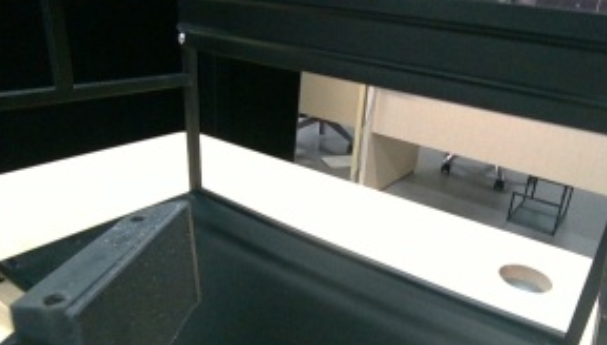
Q1. is the spot at pixel column 347, row 203 further away than 980 millimetres from cam
A1. no

Q2. i need the depth for the spot at pixel column 391, row 13
A2. 261 millimetres

Q3. What's the camera-distance offset of the spot at pixel column 593, row 171 beyond the spot at pixel column 547, row 34?
A3. 880 millimetres

Q4. Range to the spot at pixel column 236, row 207?
A4. 381 millimetres

Q5. Tell me how far into the scene the spot at pixel column 528, row 314 sits, measured from the camera.
A5. 279 millimetres

